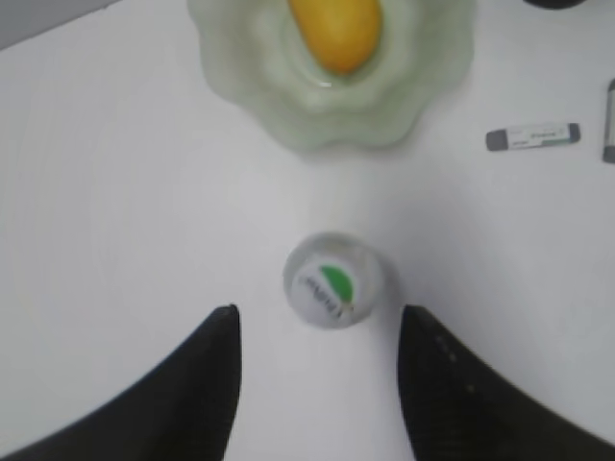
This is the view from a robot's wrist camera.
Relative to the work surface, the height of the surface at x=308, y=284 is seven inches.
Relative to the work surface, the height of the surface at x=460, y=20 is two inches.
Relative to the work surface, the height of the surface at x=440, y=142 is zero inches.
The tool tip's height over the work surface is ten inches.
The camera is fifteen inches above the work surface.
